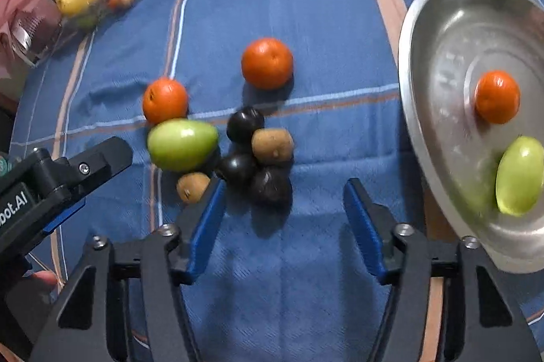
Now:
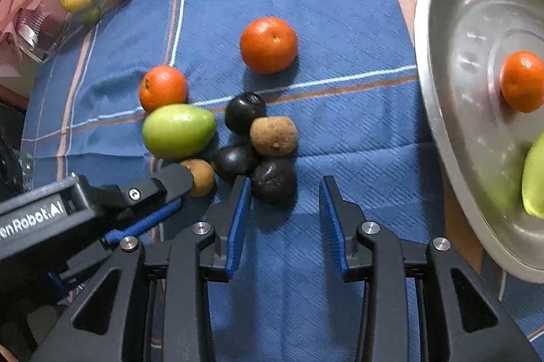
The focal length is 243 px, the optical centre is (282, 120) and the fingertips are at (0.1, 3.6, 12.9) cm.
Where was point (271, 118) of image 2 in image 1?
[270, 131]
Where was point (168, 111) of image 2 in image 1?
[173, 125]
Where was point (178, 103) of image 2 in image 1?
[181, 116]
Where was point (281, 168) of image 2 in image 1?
[279, 175]
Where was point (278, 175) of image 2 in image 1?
[276, 181]
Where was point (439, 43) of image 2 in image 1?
[420, 65]
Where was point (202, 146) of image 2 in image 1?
[207, 158]
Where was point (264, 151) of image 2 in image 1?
[264, 160]
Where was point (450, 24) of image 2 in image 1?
[431, 47]
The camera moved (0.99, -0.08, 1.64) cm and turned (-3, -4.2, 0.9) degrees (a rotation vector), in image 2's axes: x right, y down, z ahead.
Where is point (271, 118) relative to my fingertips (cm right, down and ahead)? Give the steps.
Same point in image 1: (270, 131)
Lens distortion: small
Without the rotation = (270, 131) rotated by (3, 4.2, -0.9) degrees = (288, 118)
Disparity in x = 288 - 271 = 17 px
Pixels from centre = 288 - 282 = 6 px
Depth = (focal length * move right - pixels from centre * move ahead) / disparity = (243 * 0.99 - 6 * 1.64) / 17 = (240.57 - 9.84) / 17 = 230.73 / 17 = 13.6 cm
Right of the camera = (x - centre x) * depth / focal length = (271 - 282) * 13.6 / 243 = -0.6 cm
Down from the camera = (y - centre y) * depth / focal length = (118 - 120) * 13.6 / 243 = -0.1 cm
From the fingertips = (right, down, depth) - fingertips = (-0.6, -0.1, 13.6) - (0.1, 3.6, 12.9) = (-0.7, -3.7, 0.7) cm
Would closing now pinch that exact spot? no
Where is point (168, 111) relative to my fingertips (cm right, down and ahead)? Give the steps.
Same point in image 1: (173, 125)
Lens distortion: small
Without the rotation = (173, 125) rotated by (3, 4.2, -0.9) degrees = (194, 114)
Disparity in x = 194 - 168 = 26 px
Pixels from centre = 194 - 282 = -88 px
Depth = (focal length * move right - pixels from centre * move ahead) / disparity = (243 * 0.99 - (-88) * 1.64) / 26 = (240.57 - (-144.32)) / 26 = 384.89 / 26 = 14.8 cm
Right of the camera: about -7.6 cm
Down from the camera: about -0.6 cm
From the fingertips = (right, down, depth) - fingertips = (-7.6, -0.6, 14.8) - (0.1, 3.6, 12.9) = (-7.7, -4.2, 1.9) cm
Would closing now pinch that exact spot? no
